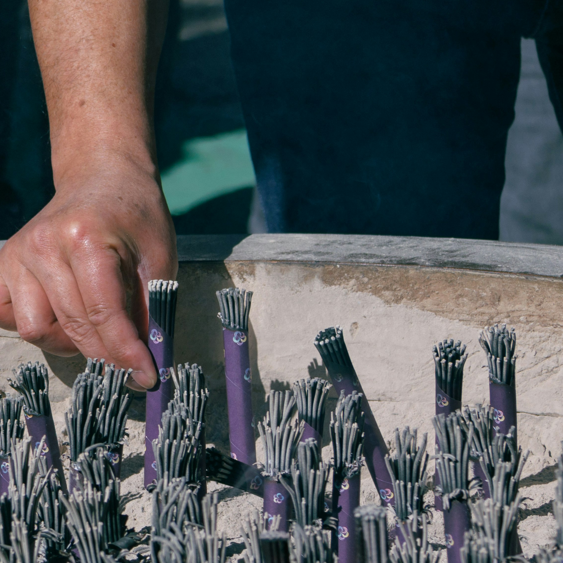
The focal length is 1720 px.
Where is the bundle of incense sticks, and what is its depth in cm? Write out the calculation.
Pixel: (162, 362)
Endpoints: (148, 485), (167, 281)
Size in the image = sqrt((167 - 148)**2 + (485 - 281)**2) = 205 px
Real size ~ 12.0 cm
Distance from the camera = focal length * real size / size in the image = 1720 * 12.0 / 205 = 100.7 cm
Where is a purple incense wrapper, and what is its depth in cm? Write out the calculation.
Pixel: (348, 387)
Endpoints: (327, 327), (391, 505)
Size in the image = sqrt((391 - 327)**2 + (505 - 327)**2) = 189 px
Real size ~ 10.8 cm
Distance from the camera = focal length * real size / size in the image = 1720 * 10.8 / 189 = 98.3 cm
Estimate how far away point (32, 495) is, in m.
0.812
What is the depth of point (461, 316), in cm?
107.5
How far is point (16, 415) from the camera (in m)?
0.936
